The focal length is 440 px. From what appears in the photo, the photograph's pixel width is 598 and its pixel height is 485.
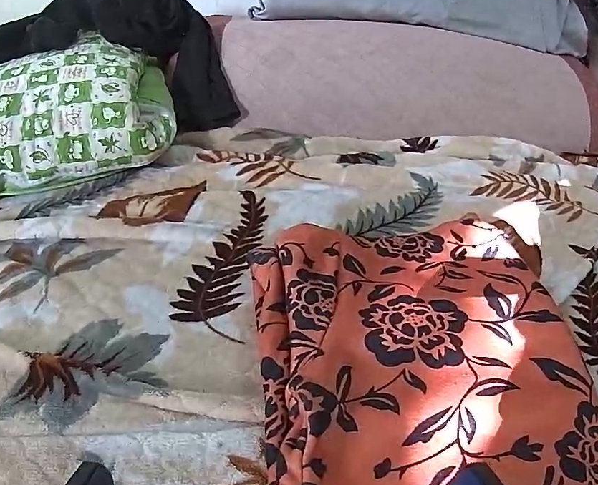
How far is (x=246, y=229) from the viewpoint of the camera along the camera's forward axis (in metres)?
0.471

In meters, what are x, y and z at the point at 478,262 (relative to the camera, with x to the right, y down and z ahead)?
(0.157, 0.012, 0.364)

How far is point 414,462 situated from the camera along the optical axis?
20.4 cm

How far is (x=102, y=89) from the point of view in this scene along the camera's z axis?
1.641 ft

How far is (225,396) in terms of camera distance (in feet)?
0.925

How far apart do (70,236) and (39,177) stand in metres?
0.120

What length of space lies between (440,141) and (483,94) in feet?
0.401

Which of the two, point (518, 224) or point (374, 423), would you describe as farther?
point (518, 224)

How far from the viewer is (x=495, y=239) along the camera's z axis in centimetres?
38.6

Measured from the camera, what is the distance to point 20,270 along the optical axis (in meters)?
0.411

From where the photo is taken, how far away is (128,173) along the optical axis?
588 mm

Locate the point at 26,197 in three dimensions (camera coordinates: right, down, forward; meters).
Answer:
(-0.377, -0.083, 0.533)

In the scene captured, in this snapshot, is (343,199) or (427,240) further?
(343,199)

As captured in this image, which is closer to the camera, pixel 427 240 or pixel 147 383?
pixel 147 383

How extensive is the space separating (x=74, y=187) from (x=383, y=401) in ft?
1.691

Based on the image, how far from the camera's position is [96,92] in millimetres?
496

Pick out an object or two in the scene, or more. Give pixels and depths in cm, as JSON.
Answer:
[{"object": "black garment", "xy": [140, 39], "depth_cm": 61.1}, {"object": "folded orange garment", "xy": [426, 375], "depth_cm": 25.5}, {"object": "leaf-print blanket", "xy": [111, 425], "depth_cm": 26.4}]

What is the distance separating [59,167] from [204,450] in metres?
0.420
